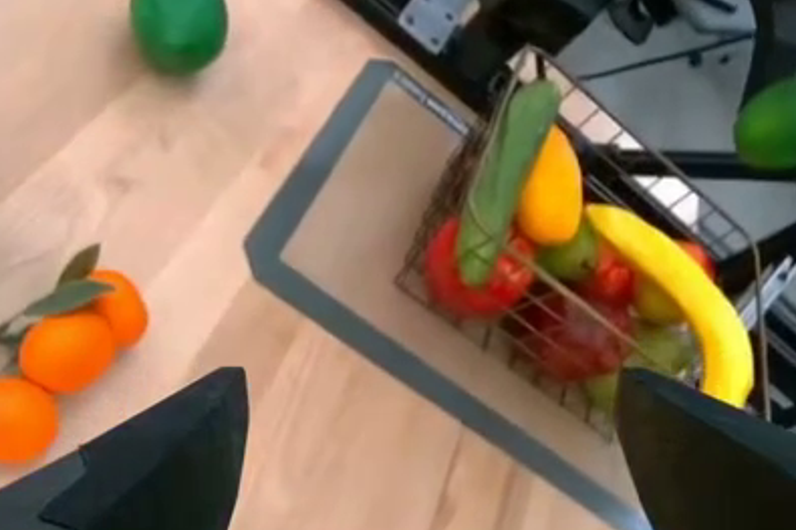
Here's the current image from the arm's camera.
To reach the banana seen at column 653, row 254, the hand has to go right.
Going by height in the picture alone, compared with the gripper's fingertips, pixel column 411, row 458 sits lower.
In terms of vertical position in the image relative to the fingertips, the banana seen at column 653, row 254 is further up.
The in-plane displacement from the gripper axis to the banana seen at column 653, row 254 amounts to 195 millimetres to the right and 86 millimetres down.
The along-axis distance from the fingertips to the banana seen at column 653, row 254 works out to 357 millimetres.
